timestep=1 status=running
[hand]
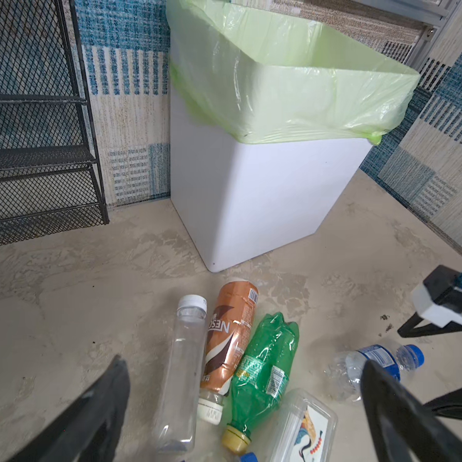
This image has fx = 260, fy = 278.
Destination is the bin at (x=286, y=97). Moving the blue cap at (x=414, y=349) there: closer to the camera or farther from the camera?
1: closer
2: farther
1
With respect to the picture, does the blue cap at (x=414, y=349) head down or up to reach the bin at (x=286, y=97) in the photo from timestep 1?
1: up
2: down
1
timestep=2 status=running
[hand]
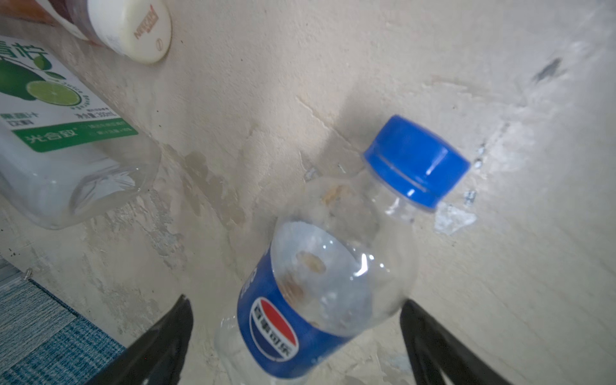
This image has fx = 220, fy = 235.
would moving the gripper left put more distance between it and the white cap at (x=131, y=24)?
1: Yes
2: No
2
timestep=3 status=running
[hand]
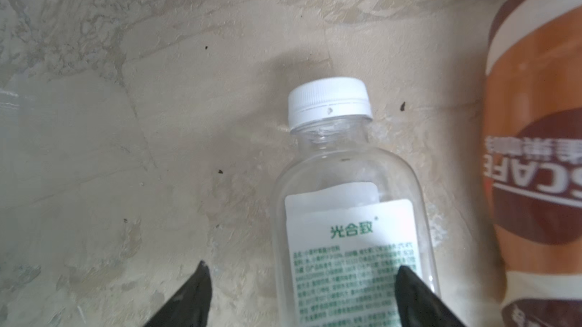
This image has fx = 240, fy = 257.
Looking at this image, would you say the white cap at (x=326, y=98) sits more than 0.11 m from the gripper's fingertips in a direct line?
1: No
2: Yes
1
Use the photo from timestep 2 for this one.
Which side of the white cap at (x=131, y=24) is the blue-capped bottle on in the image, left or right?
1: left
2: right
2
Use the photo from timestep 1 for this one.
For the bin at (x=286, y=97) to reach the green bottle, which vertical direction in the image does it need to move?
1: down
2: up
1
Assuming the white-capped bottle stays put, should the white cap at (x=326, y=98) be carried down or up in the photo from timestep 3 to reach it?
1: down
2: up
1
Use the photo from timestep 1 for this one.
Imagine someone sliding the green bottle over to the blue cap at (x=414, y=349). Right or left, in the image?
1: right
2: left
1
